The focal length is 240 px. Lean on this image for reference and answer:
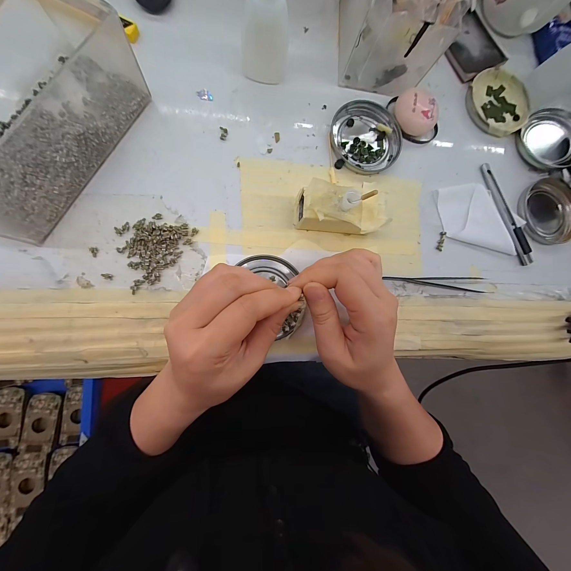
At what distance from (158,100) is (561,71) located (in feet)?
1.47

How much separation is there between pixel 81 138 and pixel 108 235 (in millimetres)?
77

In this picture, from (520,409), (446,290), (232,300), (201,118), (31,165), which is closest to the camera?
(232,300)

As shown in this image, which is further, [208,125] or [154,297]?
[208,125]

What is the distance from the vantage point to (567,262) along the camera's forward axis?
29.4 cm

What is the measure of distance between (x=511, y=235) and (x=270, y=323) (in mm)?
303

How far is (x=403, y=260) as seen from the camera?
0.854 feet

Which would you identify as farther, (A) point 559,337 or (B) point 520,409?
(B) point 520,409

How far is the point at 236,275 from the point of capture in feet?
0.49

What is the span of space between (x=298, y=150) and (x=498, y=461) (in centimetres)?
179.9

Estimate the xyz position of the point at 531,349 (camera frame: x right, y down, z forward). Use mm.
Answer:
(281, 73, 275)

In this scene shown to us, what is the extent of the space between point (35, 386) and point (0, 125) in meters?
0.46

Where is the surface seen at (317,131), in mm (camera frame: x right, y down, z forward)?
(34, -165, 257)

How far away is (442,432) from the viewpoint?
295mm

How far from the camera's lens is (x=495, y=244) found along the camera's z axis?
27.5 centimetres

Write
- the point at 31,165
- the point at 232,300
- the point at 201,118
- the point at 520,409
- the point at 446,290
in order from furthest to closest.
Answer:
the point at 520,409
the point at 446,290
the point at 201,118
the point at 31,165
the point at 232,300

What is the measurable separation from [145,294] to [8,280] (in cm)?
10.8

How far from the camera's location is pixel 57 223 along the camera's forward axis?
211mm

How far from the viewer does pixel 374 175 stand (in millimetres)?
263

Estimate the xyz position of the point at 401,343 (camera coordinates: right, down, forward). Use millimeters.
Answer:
(121, 60, 251)

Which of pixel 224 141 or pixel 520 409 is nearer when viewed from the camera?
pixel 224 141

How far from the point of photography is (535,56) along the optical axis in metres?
0.31

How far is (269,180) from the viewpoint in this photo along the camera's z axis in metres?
0.24
